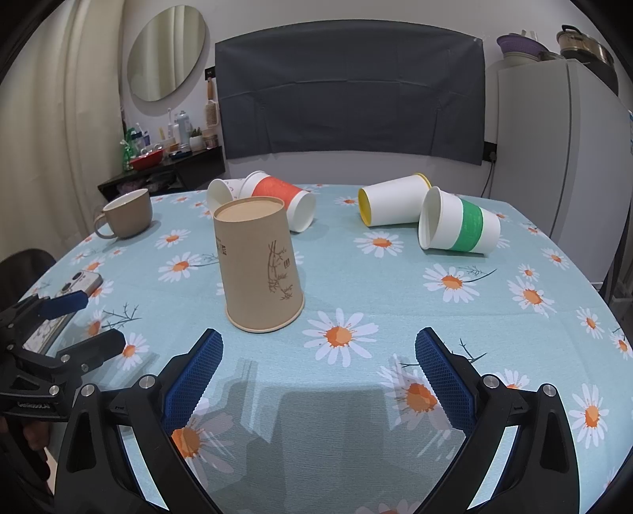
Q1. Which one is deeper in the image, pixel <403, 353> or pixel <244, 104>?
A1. pixel <244, 104>

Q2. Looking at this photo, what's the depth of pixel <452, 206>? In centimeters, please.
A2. 22.3 cm

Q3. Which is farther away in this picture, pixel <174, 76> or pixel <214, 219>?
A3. pixel <174, 76>

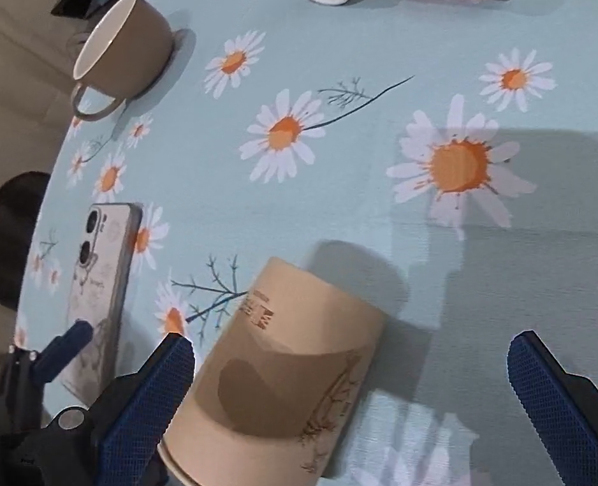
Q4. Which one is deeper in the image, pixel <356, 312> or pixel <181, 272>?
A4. pixel <181, 272>

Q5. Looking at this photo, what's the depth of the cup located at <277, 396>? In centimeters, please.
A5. 12.6 cm

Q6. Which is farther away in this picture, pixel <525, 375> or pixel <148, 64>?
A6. pixel <148, 64>

